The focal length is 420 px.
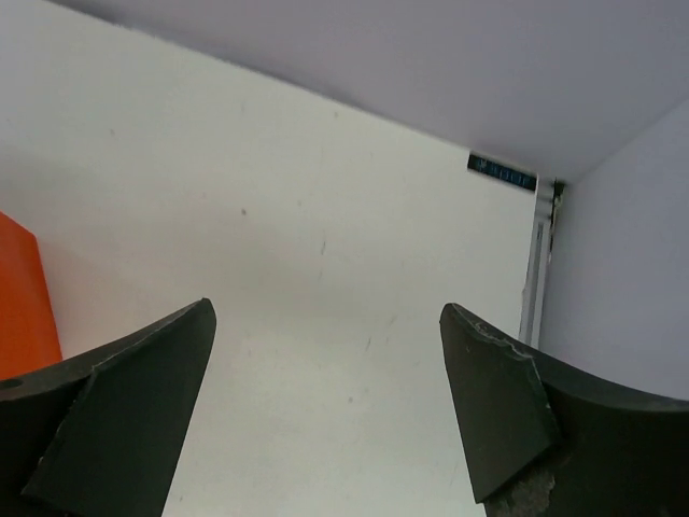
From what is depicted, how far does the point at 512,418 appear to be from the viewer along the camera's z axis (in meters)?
0.087

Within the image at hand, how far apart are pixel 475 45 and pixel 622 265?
1.003 feet

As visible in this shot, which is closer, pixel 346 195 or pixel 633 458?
pixel 633 458

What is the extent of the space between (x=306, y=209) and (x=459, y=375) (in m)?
0.470

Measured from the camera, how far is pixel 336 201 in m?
0.589

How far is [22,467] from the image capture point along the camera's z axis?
6.2 centimetres

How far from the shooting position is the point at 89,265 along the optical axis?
501 mm

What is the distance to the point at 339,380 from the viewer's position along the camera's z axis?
0.503 m

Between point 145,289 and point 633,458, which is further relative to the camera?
point 145,289

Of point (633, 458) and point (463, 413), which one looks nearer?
point (633, 458)

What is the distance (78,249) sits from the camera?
1.659ft

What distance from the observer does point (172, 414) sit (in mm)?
113

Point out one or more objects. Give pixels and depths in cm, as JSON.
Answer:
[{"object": "metal rail", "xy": [536, 259], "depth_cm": 62.1}, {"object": "orange bag", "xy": [19, 304], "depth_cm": 41.0}]

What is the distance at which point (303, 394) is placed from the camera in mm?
489

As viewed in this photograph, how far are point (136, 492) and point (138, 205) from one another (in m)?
0.512

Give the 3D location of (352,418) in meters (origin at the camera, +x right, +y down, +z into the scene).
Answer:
(0.009, 0.178, 0.489)

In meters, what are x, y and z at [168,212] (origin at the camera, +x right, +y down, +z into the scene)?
(-0.228, -0.067, 0.542)

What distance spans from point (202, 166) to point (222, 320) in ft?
0.715
